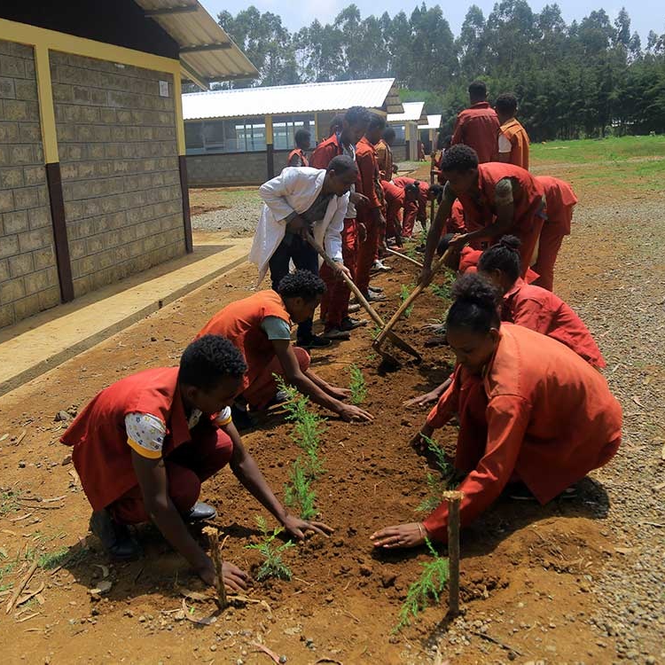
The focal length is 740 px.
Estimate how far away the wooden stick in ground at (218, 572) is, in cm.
258.4
